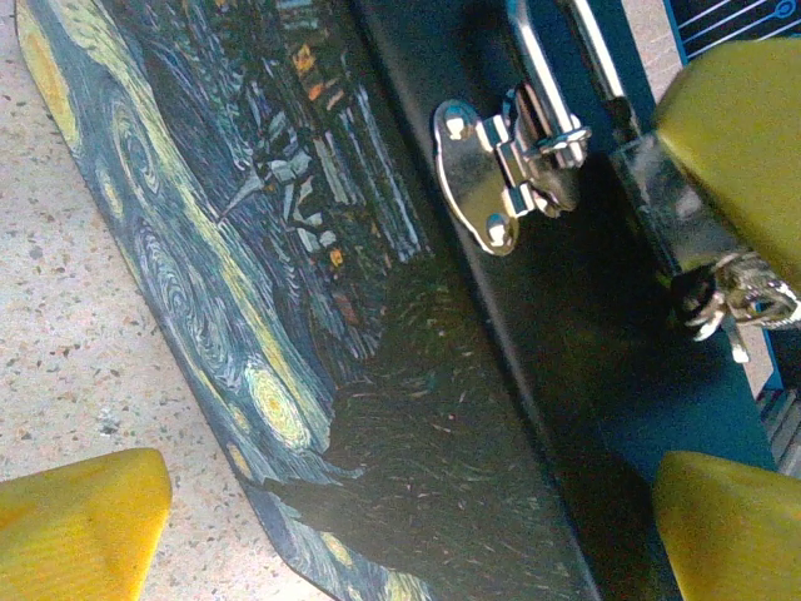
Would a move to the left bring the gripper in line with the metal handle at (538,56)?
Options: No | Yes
No
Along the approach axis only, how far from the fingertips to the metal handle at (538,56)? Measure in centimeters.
1.6 cm
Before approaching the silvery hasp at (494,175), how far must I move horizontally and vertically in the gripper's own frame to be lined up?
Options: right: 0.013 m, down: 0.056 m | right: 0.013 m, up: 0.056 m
right: 0.013 m, up: 0.056 m
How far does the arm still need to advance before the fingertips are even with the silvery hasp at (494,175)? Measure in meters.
0.006 m
